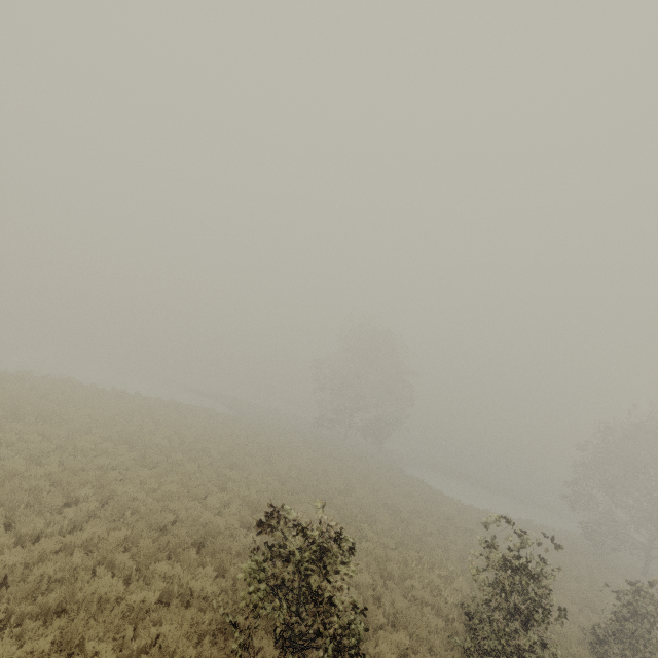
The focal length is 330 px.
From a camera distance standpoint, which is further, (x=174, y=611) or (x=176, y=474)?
(x=176, y=474)

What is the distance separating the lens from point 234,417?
34.7m

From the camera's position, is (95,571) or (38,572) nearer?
(38,572)

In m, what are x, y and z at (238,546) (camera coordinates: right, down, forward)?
(-2.90, 6.93, 10.48)

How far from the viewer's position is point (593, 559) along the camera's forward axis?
93.8 feet

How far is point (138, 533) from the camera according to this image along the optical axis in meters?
9.30

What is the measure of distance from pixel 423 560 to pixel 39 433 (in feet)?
55.9

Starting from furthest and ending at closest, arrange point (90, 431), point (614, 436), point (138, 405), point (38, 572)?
point (614, 436)
point (138, 405)
point (90, 431)
point (38, 572)

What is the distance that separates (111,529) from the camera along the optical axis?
9.06 meters

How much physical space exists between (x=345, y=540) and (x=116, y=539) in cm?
592

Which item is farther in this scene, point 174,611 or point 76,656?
point 174,611

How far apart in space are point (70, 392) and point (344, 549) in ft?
72.8

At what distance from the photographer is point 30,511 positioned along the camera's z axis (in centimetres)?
848

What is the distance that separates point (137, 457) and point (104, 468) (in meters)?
2.60

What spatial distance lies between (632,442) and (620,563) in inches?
471

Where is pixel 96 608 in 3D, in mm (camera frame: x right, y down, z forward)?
(-4664, 5591, 6590)

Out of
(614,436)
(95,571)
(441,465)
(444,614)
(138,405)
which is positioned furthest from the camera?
(441,465)

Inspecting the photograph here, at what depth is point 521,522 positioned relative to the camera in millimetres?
31859

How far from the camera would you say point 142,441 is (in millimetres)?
16578

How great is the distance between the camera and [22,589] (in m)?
6.21

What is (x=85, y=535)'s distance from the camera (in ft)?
27.6

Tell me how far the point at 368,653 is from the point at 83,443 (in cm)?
1280
